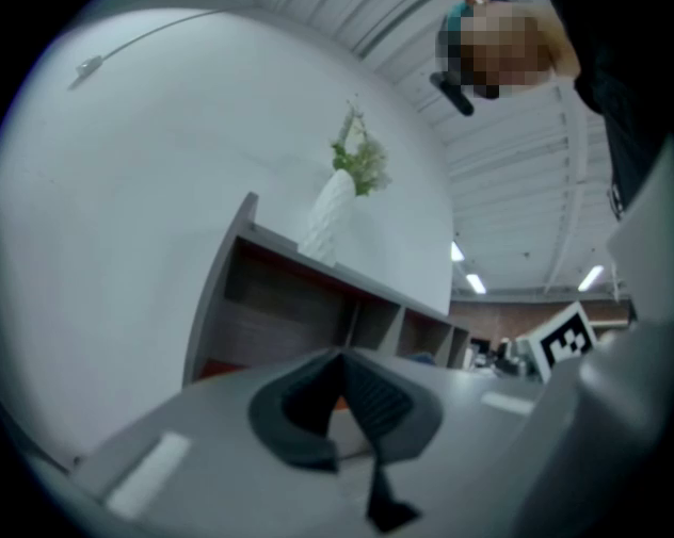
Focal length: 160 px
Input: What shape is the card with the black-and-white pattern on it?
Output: It is a flat square, seen at a tilt.
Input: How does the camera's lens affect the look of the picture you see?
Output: Wide fisheye distortion with dark corners.
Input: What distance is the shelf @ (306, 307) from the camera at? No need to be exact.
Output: 34cm.
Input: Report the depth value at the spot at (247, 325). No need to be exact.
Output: 27cm.
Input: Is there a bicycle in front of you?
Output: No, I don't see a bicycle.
